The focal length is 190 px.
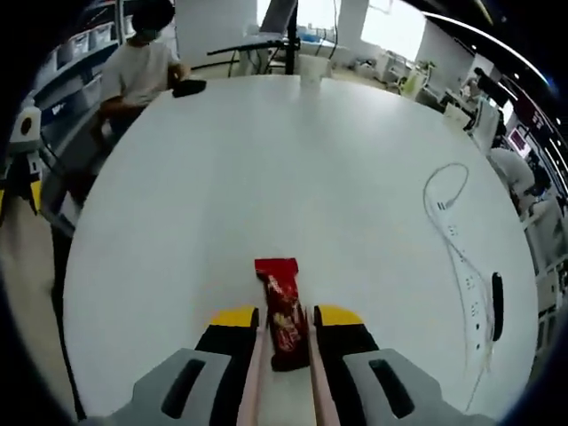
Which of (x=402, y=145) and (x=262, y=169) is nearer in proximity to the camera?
(x=262, y=169)

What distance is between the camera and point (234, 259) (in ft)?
0.544

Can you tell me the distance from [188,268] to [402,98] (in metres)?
0.756

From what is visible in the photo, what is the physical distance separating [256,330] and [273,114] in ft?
1.071

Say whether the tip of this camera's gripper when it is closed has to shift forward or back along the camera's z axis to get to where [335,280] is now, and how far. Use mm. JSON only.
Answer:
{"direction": "forward", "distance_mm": 34}

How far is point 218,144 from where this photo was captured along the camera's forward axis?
247mm

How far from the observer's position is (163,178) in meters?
0.210

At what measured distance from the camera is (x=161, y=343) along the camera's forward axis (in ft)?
0.381

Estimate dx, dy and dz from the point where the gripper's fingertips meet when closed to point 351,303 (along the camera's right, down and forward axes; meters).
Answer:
(0.046, 0.019, 0.023)

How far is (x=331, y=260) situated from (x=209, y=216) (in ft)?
0.430

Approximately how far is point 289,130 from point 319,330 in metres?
0.276

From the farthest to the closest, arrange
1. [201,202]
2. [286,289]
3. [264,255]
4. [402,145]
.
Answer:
[402,145] > [201,202] > [264,255] > [286,289]

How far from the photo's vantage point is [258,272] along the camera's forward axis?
0.156m

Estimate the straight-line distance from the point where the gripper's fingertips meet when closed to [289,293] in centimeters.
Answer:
1.9

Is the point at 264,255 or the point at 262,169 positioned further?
the point at 262,169

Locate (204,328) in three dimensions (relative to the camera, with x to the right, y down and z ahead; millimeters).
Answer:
(-71, 94, 131)

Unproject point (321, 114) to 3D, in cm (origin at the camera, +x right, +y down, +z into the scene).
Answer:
(6.5, -20.0, 31.1)

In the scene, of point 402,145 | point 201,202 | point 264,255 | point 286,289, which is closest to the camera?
point 286,289

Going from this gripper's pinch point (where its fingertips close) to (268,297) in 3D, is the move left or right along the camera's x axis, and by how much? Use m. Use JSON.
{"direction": "left", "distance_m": 0.026}

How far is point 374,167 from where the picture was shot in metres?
0.243

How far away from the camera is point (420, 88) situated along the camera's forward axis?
2.020 meters

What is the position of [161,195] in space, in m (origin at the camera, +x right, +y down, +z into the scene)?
(-0.157, -0.030, 0.196)

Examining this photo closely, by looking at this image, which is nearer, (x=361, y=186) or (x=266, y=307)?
(x=266, y=307)

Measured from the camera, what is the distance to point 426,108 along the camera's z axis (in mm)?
479

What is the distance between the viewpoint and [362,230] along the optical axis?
0.190 m

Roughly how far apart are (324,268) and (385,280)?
0.066 meters

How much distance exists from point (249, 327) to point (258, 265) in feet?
0.268
